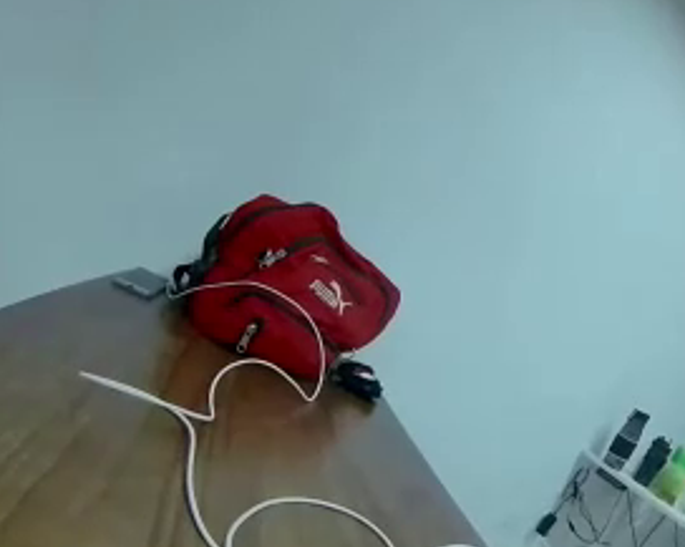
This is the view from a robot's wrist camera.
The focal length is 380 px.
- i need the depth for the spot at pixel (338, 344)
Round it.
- About 73 centimetres.
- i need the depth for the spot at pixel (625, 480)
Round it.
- About 95 centimetres.
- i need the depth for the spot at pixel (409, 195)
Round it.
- About 97 centimetres.
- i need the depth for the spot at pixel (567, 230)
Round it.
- About 105 centimetres.
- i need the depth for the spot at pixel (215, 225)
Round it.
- About 78 centimetres.
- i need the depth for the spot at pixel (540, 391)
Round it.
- About 109 centimetres.
